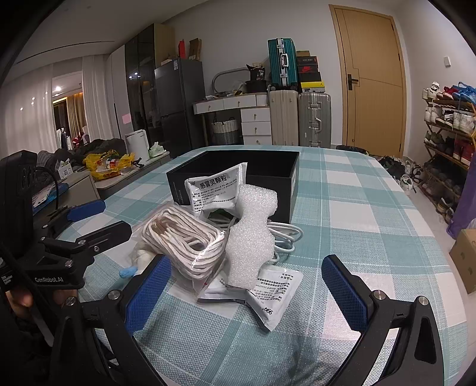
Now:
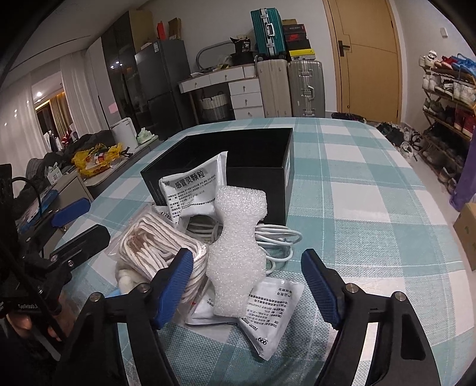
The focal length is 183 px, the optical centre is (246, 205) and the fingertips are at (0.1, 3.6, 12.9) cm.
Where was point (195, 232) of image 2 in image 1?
[214, 224]
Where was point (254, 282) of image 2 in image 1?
[263, 261]
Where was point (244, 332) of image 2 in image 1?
[251, 307]
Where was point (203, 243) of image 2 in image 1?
[221, 230]
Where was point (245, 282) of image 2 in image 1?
[257, 258]
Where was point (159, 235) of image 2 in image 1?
[182, 223]
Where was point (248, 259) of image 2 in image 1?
[261, 240]
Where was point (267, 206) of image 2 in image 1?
[278, 203]
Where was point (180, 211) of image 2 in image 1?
[202, 207]
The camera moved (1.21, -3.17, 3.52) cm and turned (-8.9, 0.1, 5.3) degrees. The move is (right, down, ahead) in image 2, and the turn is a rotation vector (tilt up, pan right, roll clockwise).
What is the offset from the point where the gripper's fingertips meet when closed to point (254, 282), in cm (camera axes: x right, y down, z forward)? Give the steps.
Same point in image 1: (263, 261)
Lens distortion: small
With the camera's turn undone = (263, 261) rotated by (8.9, -0.1, -5.3) degrees = (266, 229)
Shift in y = 229 - 282 = -53 px
Pixels from centre = 229 - 205 = 24 px
Depth = (focal length × move down - pixels from centre × move ahead) / shift = (183 × (-3.17) - 24 × 3.52) / (-53) = (-580.11 - 84.48) / (-53) = -664.59 / (-53) = 12.5 cm
Right of the camera ≈ 0.5 cm
Down from the camera ≈ 5.6 cm
Offset = (right, down, depth) - fingertips = (0.5, 5.6, 12.5) - (0.1, 3.6, 12.9) = (0.4, 2.0, -0.4) cm
Between the fingers? maybe
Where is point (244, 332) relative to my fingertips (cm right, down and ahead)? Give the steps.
Same point in image 1: (251, 307)
Lens distortion: too large to triangulate
Depth ≈ 11.0 cm
Right of the camera ≈ -0.1 cm
Down from the camera ≈ 9.3 cm
Offset = (right, down, depth) - fingertips = (-0.1, 9.3, 11.0) - (0.1, 3.6, 12.9) = (-0.2, 5.7, -1.9) cm
Between the fingers? no
